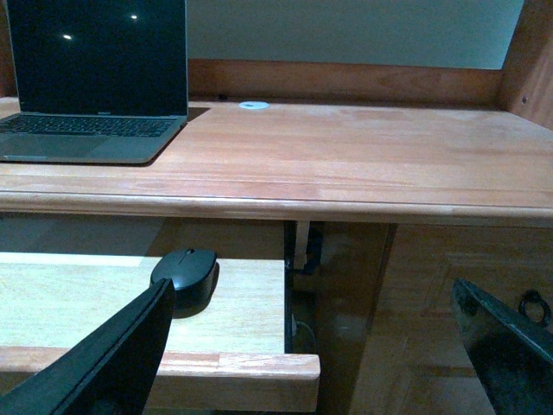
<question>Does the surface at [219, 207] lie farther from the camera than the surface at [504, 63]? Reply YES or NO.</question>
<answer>NO</answer>
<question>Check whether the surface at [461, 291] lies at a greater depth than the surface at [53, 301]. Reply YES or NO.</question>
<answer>NO</answer>
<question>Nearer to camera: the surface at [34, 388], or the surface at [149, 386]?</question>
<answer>surface at [34, 388]</answer>
